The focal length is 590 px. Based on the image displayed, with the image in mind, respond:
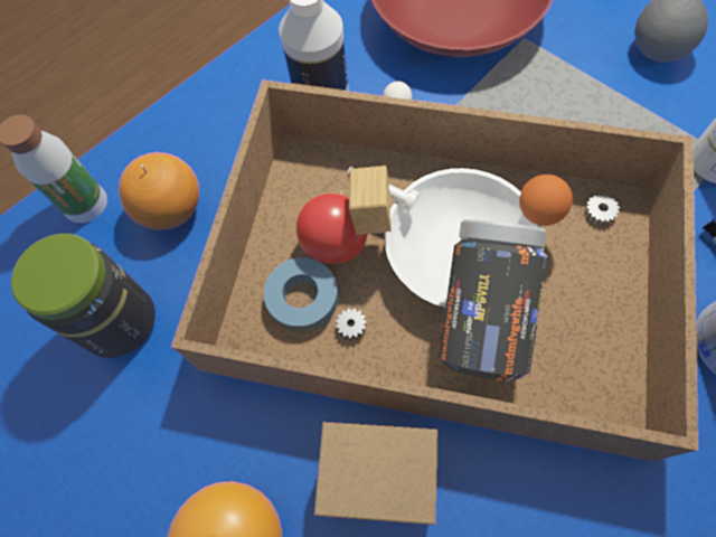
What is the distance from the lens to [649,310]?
1.670ft

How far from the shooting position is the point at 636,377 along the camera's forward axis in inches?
19.32

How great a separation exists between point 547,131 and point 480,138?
0.060 meters

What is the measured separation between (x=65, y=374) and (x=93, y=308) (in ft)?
0.396

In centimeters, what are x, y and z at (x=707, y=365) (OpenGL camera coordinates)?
(29.0, -8.0, -48.9)

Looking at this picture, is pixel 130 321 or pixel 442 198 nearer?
pixel 130 321

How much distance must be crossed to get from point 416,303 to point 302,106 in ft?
0.705

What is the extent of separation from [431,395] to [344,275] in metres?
0.160

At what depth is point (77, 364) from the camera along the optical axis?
0.524 meters

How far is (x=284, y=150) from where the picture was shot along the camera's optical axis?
23.63 inches

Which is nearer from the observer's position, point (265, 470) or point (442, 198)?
point (265, 470)

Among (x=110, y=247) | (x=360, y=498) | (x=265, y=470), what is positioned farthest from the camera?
(x=110, y=247)

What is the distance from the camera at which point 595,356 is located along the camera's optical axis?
0.500 meters

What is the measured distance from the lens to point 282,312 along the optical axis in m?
0.510

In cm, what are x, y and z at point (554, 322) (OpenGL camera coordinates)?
(17.1, -4.7, -51.3)

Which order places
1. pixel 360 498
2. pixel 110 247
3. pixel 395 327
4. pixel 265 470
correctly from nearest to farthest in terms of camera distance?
1. pixel 360 498
2. pixel 265 470
3. pixel 395 327
4. pixel 110 247

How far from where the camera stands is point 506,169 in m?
0.578

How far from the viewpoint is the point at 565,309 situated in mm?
518

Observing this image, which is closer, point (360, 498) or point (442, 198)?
point (360, 498)

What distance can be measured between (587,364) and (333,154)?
12.16 inches

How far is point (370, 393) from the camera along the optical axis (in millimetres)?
450

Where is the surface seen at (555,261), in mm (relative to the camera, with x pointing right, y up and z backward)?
(180, 7, -536)

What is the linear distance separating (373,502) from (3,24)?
1990 millimetres
